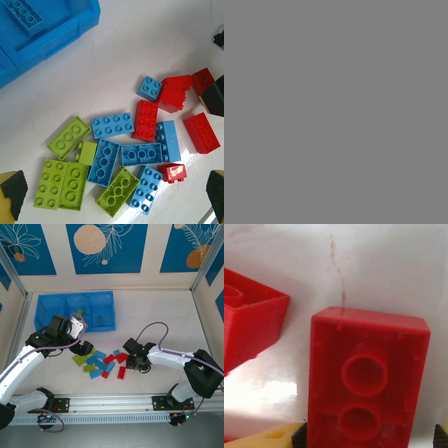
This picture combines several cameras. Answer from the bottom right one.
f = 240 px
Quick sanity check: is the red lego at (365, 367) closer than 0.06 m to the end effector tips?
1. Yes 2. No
1
